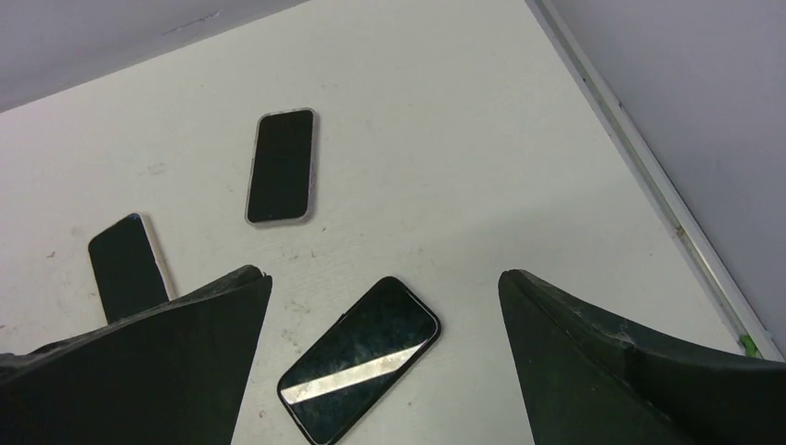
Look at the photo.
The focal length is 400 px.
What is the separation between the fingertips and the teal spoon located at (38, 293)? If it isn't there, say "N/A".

N/A

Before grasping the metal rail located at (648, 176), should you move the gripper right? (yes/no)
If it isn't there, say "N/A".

Yes.

